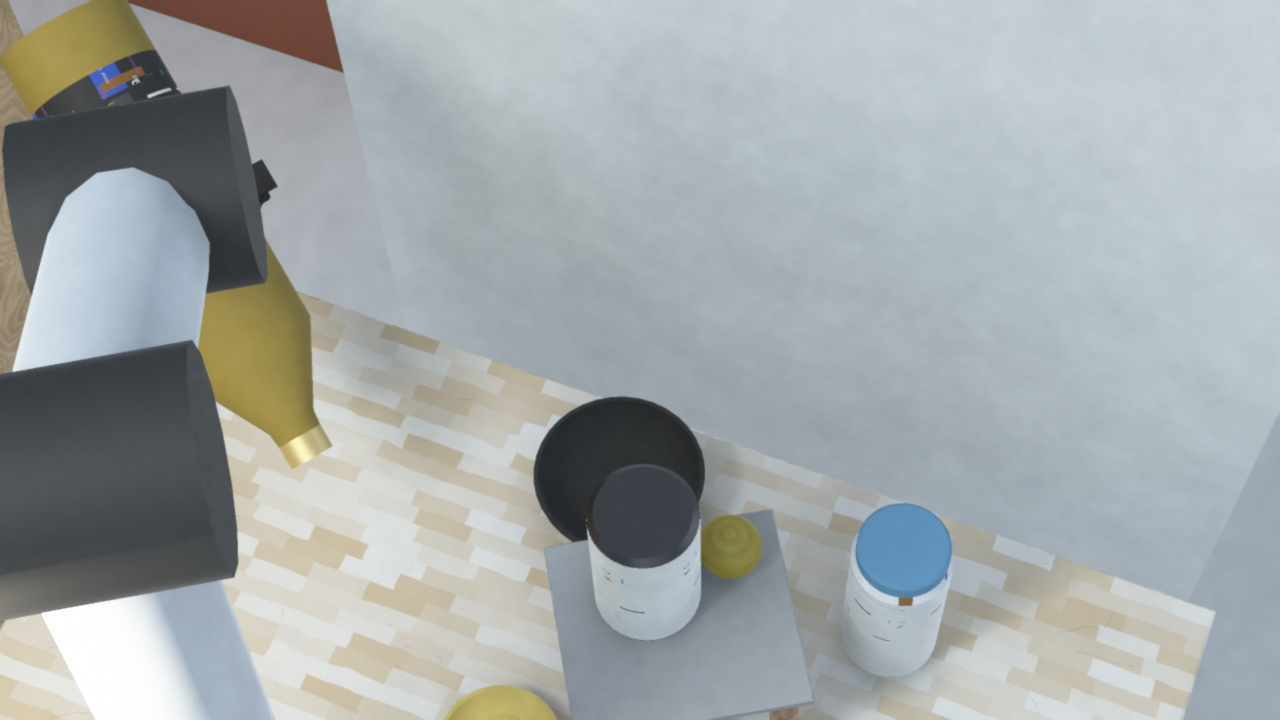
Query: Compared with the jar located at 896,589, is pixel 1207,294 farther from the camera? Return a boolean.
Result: true
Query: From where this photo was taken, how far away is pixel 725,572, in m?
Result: 1.41 metres
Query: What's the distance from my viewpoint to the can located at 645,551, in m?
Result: 1.31 metres
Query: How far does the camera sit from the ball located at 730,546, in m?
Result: 1.40 metres
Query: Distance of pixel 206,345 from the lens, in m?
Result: 1.41 metres
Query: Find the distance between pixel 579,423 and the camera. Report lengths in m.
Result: 1.58 metres
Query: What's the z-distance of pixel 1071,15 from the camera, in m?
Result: 1.43 metres
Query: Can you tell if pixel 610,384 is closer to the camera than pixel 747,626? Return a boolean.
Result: false
